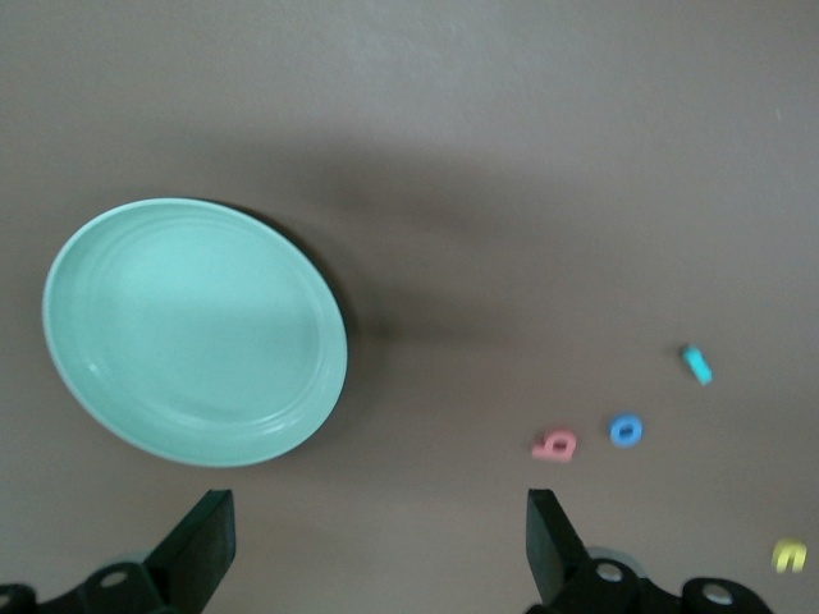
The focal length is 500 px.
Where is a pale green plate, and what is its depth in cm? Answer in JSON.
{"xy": [195, 329], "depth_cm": 34.9}
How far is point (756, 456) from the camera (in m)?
0.40
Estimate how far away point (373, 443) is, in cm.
39.1
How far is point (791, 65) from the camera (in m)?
0.29
